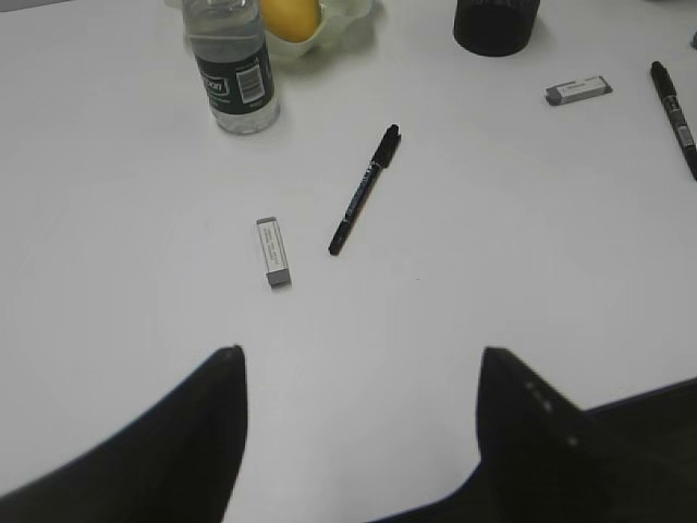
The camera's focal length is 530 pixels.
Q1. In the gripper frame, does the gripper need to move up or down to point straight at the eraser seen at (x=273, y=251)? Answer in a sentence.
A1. In gripper coordinates, the vertical direction toward the eraser seen at (x=273, y=251) is down.

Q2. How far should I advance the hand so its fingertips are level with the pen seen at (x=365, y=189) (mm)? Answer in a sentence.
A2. The forward distance from the fingertips along the gripper's pointing direction to the pen seen at (x=365, y=189) is 303 millimeters.

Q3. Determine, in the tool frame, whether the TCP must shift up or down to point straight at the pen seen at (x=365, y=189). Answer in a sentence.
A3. For pointing at the pen seen at (x=365, y=189), the required vertical shift in the gripper frame is down.

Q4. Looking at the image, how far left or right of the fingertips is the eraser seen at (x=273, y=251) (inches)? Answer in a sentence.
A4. For the fingers to line up with the eraser seen at (x=273, y=251), the hand should shift 2.4 inches left.

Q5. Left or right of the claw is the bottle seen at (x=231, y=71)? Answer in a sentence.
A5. With the gripper as reference, the bottle seen at (x=231, y=71) sits to the left.

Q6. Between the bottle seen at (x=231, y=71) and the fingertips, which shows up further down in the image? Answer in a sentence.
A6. The fingertips are further down in the image.

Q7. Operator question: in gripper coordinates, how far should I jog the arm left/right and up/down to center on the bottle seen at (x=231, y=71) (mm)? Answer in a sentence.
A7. The sideways and vertical offset from the gripper's axis to the bottle seen at (x=231, y=71) is 97 millimeters left and 53 millimeters up.

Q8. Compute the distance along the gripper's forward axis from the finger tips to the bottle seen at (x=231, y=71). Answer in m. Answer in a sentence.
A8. The gripper's remaining advance to be level with the bottle seen at (x=231, y=71) is 0.328 meters.

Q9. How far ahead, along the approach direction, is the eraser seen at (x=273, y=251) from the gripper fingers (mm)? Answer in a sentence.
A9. The axial distance from the jaws to the eraser seen at (x=273, y=251) is 253 millimeters.

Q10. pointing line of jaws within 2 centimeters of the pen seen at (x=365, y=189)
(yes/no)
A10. no

